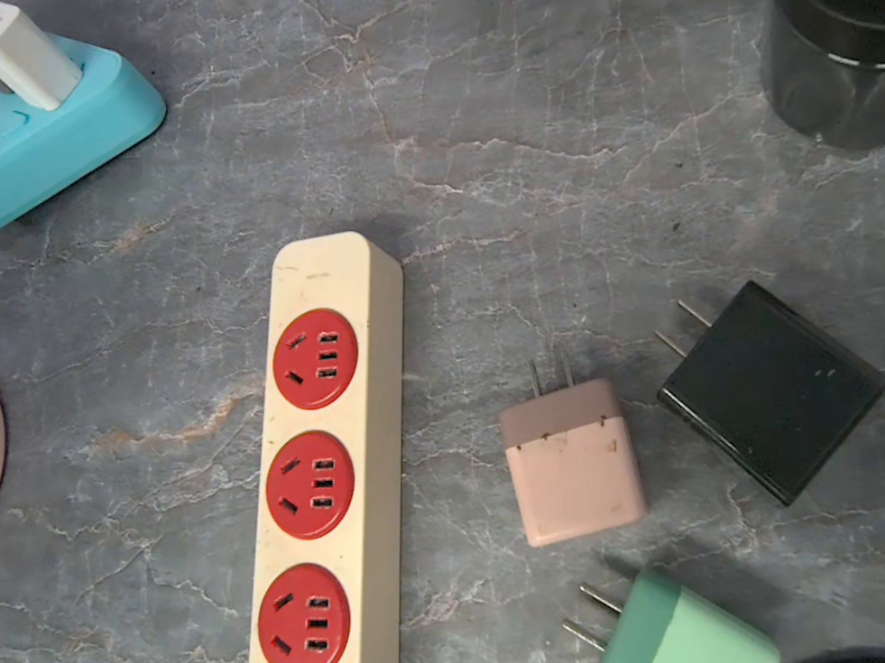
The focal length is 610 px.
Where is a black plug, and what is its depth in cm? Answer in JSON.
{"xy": [770, 388], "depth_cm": 18.8}
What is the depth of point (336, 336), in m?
0.234
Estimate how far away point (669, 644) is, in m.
0.181
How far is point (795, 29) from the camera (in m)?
0.188
